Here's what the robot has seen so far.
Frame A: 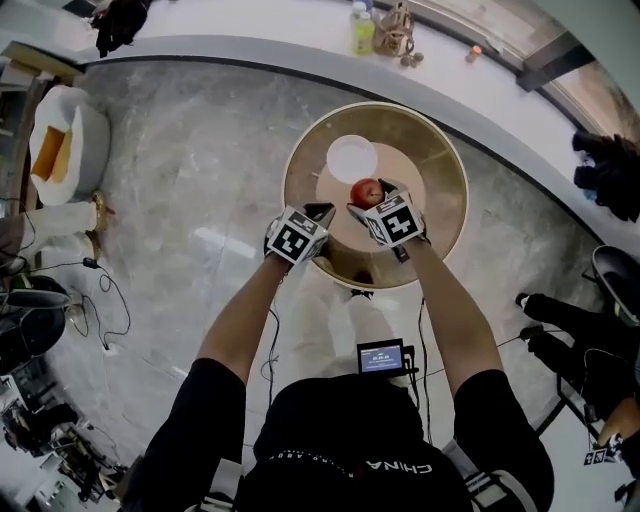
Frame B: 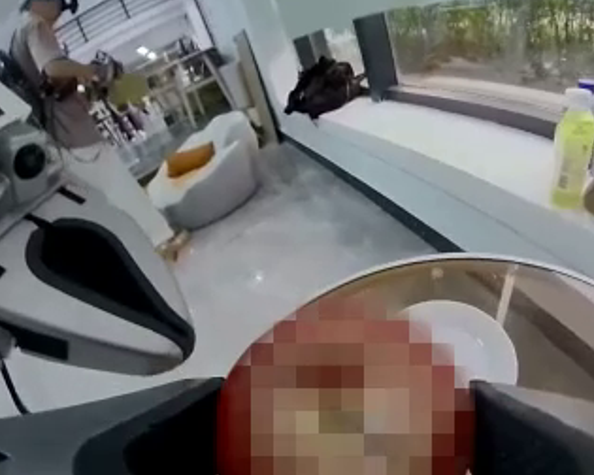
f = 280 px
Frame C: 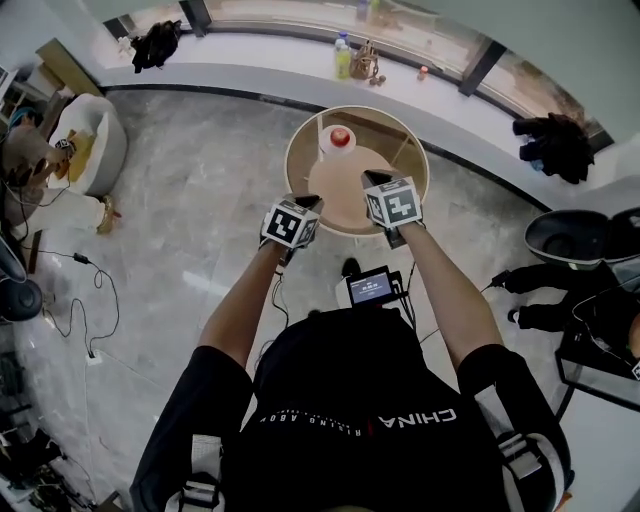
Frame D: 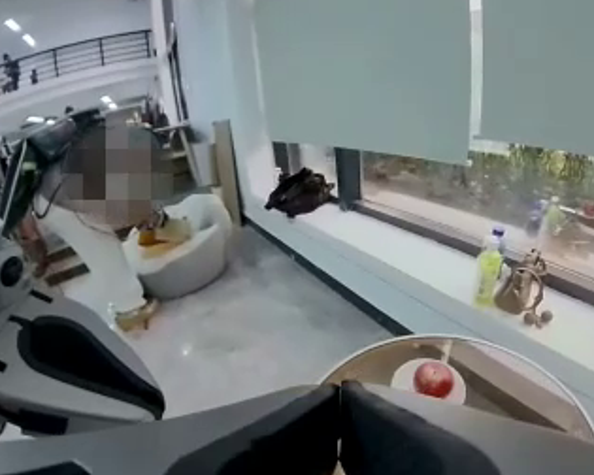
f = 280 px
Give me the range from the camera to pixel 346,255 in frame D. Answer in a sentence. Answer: The distance from the camera to pixel 346,255 in frame D is 1.48 m.
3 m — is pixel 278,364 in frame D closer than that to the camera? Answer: Yep.
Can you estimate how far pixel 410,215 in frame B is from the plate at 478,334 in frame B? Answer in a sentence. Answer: The straight-line distance between the plate at 478,334 in frame B and pixel 410,215 in frame B is 0.91 m.
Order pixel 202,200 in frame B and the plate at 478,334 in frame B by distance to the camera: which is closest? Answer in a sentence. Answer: The nearer to the camera, of pixel 202,200 in frame B and the plate at 478,334 in frame B, is the plate at 478,334 in frame B.
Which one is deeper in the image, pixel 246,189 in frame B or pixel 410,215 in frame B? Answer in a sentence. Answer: From the camera's viewpoint, the farther of pixel 410,215 in frame B and pixel 246,189 in frame B is pixel 246,189 in frame B.
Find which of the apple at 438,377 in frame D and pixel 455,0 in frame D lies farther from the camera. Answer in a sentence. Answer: Comparing how far the apple at 438,377 in frame D and pixel 455,0 in frame D are from the camera, the farther is pixel 455,0 in frame D.
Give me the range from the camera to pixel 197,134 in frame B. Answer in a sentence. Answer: Pixel 197,134 in frame B appears at a camera distance of 2.24 m.
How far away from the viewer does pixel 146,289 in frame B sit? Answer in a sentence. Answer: As far as I can tell, pixel 146,289 in frame B is 0.15 m from the camera.
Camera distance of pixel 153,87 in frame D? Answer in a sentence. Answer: Pixel 153,87 in frame D is at a depth of 7.06 m.
